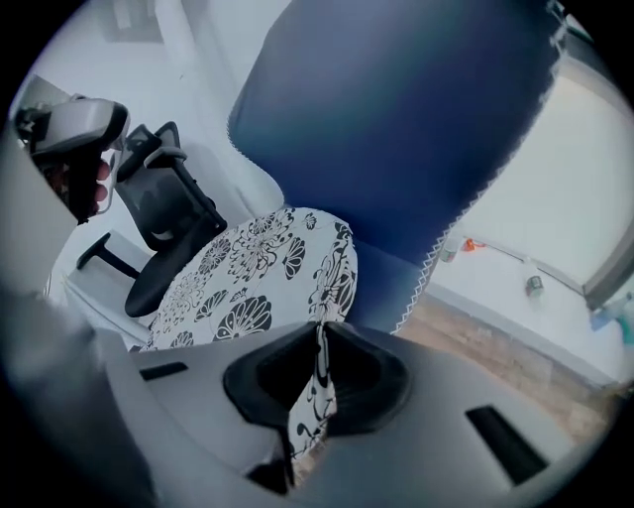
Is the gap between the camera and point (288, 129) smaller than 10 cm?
No.
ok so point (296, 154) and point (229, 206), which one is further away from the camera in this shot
Of the two, point (296, 154) and point (229, 206), the farther is point (229, 206).
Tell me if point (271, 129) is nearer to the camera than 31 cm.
Yes.
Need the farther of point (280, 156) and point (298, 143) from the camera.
Between point (280, 156) and point (298, 143), the greater distance from the camera belongs to point (280, 156).
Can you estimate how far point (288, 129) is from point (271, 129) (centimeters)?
The distance separating point (271, 129) and point (288, 129) is roughly 4.2 cm.
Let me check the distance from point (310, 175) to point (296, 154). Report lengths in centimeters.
The Euclidean distance from point (310, 175) to point (296, 154) measures 4.1 cm.
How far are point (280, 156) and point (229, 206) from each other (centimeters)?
The Euclidean distance from point (280, 156) to point (229, 206) measures 101.1 cm.
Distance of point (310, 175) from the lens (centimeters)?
The z-distance from the camera to point (310, 175) is 23.0 cm.
